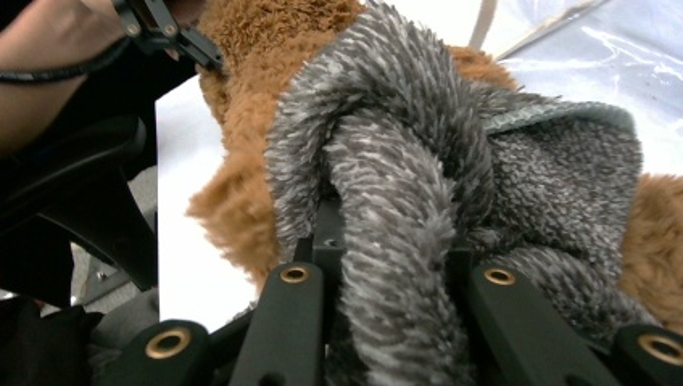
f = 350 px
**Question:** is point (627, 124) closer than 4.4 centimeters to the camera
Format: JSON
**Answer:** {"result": false}

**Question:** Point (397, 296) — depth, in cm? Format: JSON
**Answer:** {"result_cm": 6.5}

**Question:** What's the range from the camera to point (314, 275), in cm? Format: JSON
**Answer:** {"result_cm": 7.1}

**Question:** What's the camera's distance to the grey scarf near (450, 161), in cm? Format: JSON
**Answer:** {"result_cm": 8.8}

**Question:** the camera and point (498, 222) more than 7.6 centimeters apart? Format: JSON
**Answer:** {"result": true}

